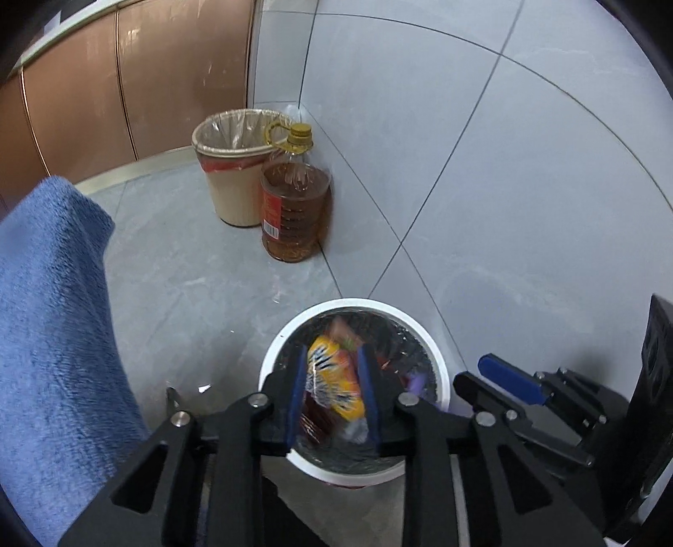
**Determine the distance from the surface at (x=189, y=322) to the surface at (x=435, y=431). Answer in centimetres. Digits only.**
61.1

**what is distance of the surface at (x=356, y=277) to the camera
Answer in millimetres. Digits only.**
558

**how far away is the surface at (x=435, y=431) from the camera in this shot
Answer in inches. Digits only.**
2.4

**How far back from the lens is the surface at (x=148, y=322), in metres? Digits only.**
0.516

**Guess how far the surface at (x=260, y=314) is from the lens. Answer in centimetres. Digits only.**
59.6

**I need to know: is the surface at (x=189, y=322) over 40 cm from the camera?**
Yes.

